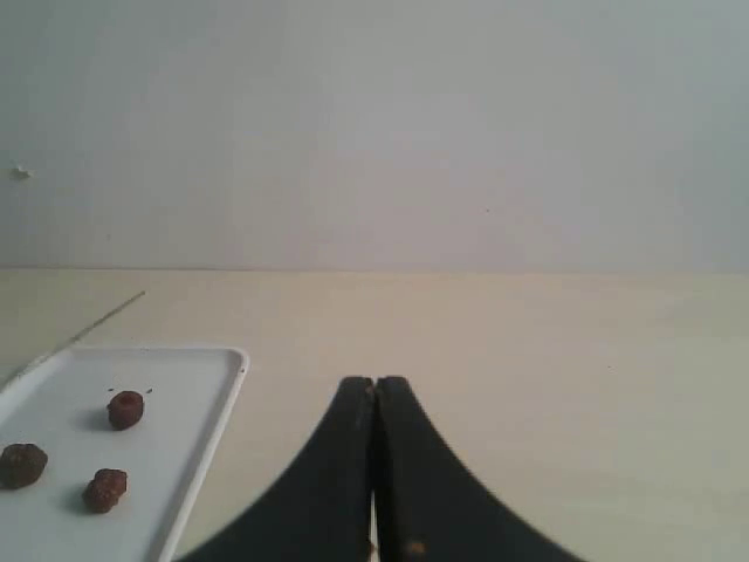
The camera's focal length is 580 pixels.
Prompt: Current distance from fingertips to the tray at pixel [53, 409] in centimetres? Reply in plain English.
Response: 43.2 cm away.

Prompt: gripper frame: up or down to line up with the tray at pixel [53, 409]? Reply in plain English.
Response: It's down.

